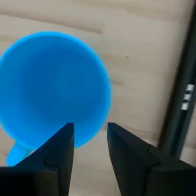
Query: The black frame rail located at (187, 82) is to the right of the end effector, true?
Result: yes
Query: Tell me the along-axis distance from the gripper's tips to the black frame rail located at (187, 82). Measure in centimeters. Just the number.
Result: 9.6
